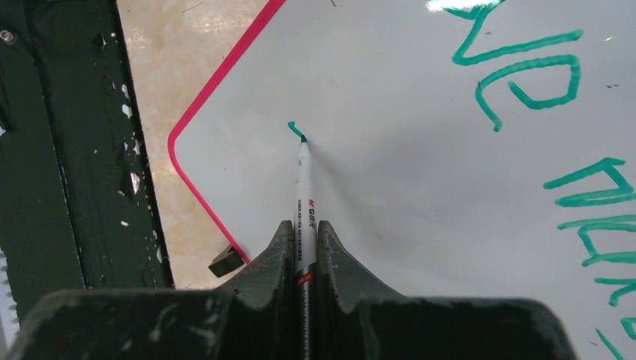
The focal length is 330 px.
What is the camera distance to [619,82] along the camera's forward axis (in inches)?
4.10

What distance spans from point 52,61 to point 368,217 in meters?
0.281

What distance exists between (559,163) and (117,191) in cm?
30.2

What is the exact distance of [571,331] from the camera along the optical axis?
0.500 ft

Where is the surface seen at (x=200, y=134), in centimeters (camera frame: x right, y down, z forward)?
(-8.0, -3.2, 22.0)

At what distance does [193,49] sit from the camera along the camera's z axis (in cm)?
27.8

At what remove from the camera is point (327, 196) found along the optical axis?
0.190m

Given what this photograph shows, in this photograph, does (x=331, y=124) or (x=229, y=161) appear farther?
(x=229, y=161)

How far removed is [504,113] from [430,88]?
3.0 centimetres

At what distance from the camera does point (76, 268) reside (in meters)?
0.264

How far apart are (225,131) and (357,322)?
7.51 inches

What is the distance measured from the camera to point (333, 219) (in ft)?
0.642

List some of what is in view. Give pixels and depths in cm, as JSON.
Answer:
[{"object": "marker", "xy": [304, 180], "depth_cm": 15.4}]

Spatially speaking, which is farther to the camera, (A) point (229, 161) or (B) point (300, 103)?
(A) point (229, 161)

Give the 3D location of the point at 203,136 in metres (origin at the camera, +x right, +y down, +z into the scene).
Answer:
(-0.077, -0.031, 0.219)

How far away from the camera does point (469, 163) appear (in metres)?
0.140

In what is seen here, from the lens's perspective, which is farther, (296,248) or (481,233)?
(481,233)

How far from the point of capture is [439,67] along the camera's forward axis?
5.05 inches
